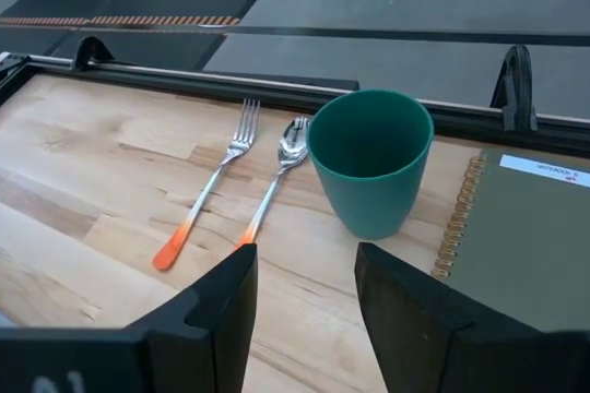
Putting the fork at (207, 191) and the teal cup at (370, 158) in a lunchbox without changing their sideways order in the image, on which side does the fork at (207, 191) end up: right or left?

left

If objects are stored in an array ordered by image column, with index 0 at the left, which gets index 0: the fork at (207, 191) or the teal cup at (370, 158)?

the fork

